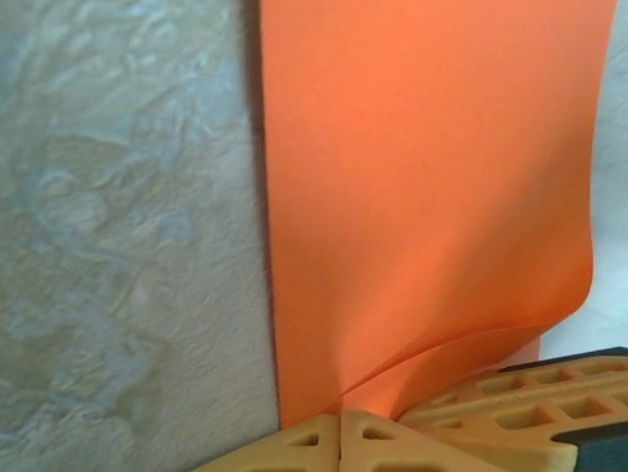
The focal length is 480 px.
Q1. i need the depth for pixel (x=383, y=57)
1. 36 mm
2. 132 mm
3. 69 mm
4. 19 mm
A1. 3

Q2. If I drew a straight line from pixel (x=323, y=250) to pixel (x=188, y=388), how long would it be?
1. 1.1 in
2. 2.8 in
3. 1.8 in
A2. 1

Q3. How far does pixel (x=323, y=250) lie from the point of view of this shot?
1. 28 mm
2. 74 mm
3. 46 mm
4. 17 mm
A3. 2

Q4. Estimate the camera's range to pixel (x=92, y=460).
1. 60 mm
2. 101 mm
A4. 1

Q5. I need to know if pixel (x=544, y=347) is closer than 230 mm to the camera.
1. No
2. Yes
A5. 2

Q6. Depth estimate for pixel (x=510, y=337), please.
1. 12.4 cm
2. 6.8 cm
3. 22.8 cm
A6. 1

